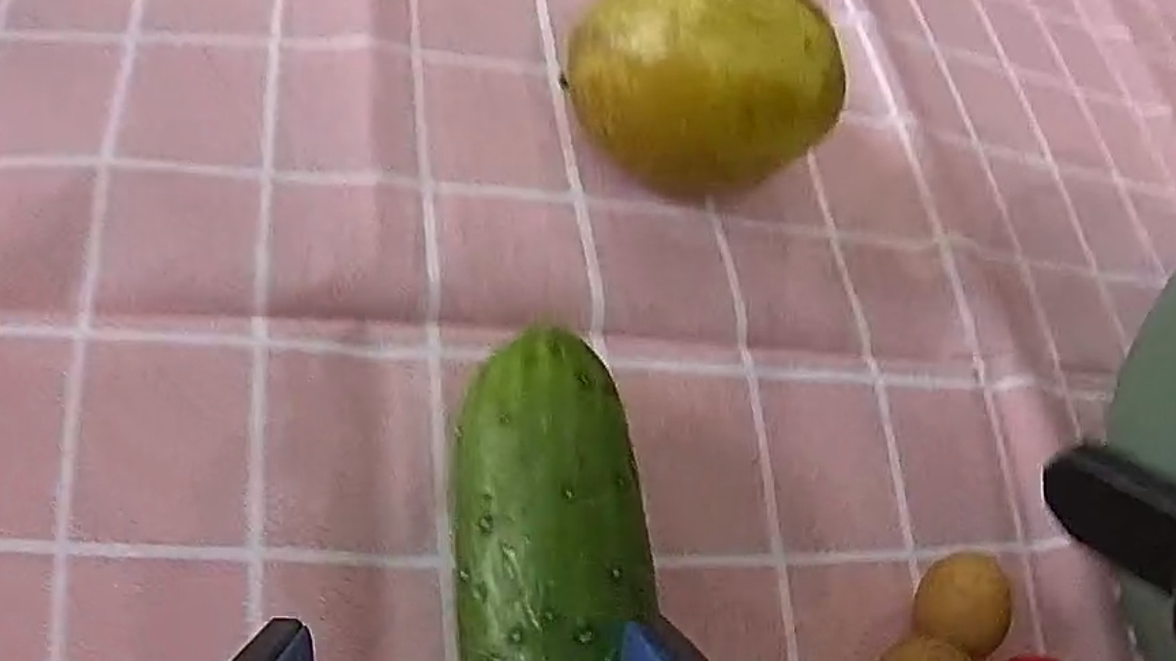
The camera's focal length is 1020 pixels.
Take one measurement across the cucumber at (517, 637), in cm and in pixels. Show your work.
Actual span ≈ 3.0 cm
Edges: (459, 645), (623, 625)
Span in pixels = √((623 − 459)² + (645 − 625)²) = 165 px
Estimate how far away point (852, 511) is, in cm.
24.1
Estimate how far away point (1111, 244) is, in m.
0.315
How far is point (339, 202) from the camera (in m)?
0.246
